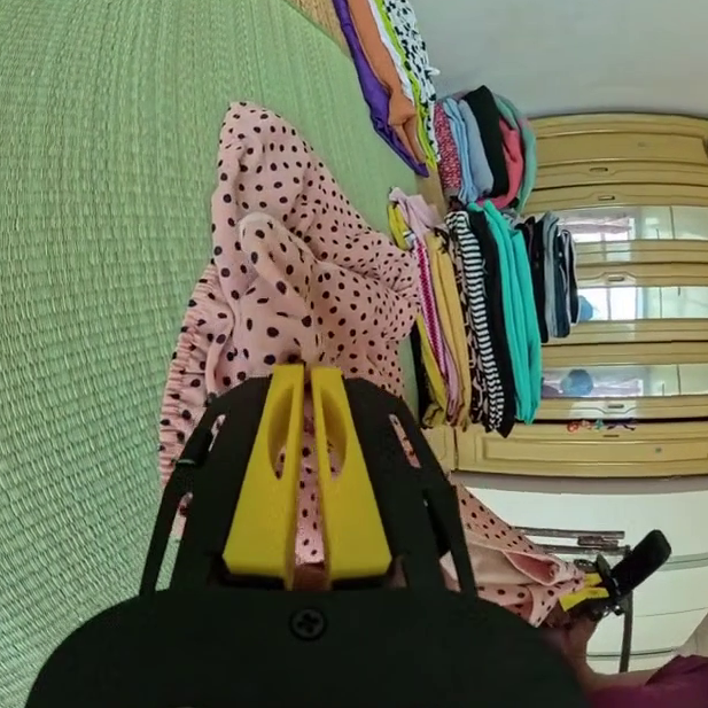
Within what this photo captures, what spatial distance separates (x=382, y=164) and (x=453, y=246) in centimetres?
24.2

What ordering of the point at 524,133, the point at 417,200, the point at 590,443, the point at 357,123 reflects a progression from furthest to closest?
1. the point at 590,443
2. the point at 524,133
3. the point at 417,200
4. the point at 357,123

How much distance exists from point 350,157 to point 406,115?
0.749 feet

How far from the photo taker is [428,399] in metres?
0.680

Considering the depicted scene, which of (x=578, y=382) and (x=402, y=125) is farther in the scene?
(x=578, y=382)

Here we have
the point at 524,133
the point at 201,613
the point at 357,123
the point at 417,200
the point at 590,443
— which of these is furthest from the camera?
the point at 590,443

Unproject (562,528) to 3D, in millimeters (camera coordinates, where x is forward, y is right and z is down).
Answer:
(1223, 1021, 785)

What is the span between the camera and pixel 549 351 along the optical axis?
1.729 meters

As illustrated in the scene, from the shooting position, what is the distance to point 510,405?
63.1 centimetres

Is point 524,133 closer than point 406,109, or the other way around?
point 406,109

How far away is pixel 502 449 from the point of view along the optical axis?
75.17 inches

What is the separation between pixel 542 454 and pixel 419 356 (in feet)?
5.500

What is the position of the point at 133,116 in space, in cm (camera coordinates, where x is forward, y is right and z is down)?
(16.9, -15.7, -18.6)

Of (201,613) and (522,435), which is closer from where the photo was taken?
(201,613)

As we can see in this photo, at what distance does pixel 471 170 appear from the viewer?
1.186 metres

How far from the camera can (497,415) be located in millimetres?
639

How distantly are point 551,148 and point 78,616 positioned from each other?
222.2 cm

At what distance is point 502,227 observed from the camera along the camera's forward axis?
571 mm

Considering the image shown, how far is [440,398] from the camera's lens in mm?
650

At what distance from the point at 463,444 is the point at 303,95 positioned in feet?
6.659

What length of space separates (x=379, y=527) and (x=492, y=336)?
596mm

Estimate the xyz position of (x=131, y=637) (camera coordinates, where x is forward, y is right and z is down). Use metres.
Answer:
(0.033, -0.037, 0.049)

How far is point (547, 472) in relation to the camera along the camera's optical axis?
181.6cm
